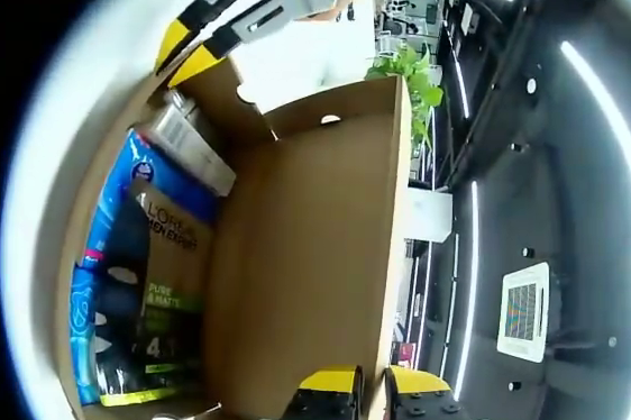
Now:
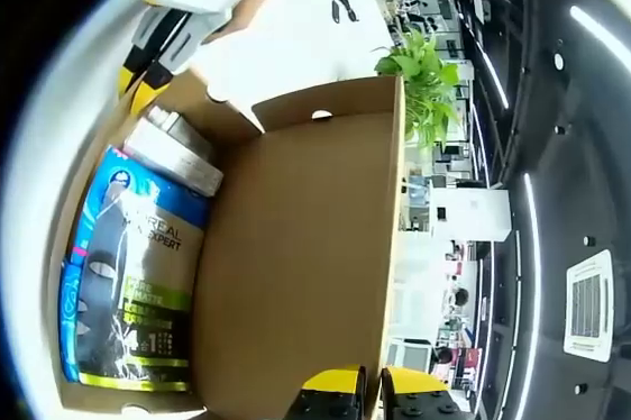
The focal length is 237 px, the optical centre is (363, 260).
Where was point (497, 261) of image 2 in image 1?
[434, 260]
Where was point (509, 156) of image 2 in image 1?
[459, 163]
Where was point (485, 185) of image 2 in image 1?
[430, 187]
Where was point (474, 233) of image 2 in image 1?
[415, 232]
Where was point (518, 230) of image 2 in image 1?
[458, 234]
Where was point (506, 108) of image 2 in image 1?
[466, 117]
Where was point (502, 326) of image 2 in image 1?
[434, 322]
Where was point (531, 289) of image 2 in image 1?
[467, 290]
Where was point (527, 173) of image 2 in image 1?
[475, 181]
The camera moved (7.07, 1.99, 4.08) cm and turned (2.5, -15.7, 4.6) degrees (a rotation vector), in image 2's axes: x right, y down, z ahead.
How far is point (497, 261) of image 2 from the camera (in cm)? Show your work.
In image 1: (434, 260)
Lens distortion: too large to triangulate
Estimated depth ~ 519.7 cm
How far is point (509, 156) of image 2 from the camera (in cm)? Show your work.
In image 1: (459, 163)
Lens distortion: too large to triangulate
Estimated depth ~ 406.6 cm
